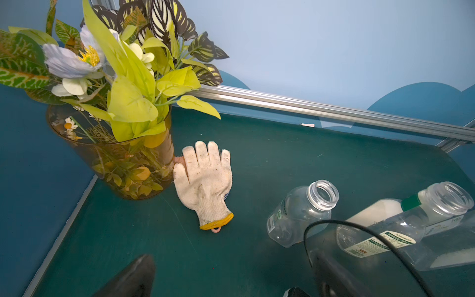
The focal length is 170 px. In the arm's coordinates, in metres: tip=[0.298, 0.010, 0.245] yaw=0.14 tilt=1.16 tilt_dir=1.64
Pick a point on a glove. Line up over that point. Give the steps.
Glove: at (203, 188)
Where the gripper would land: (211, 289)
Gap right in the image ≈ -0.032 m
Gap up in the image ≈ 0.155 m
Image right, in the arm's axes = (cos(yaw), sin(yaw)) = (cos(0.14), sin(0.14)) = (0.990, 0.140)
Image up, in the arm's axes = (-sin(yaw), cos(yaw)) = (-0.140, 0.990)
Move = gap right × image right + gap up × image up = -0.032 × (0.990, 0.140) + 0.155 × (-0.140, 0.990) = (-0.053, 0.149) m
New position = tip + move = (0.298, 0.010) + (-0.053, 0.149) = (0.245, 0.159) m
Distance to move = √((-0.053)² + 0.149²) = 0.158 m
Lined up to begin with (within 0.02 m)? 0.158 ≥ 0.02, so no
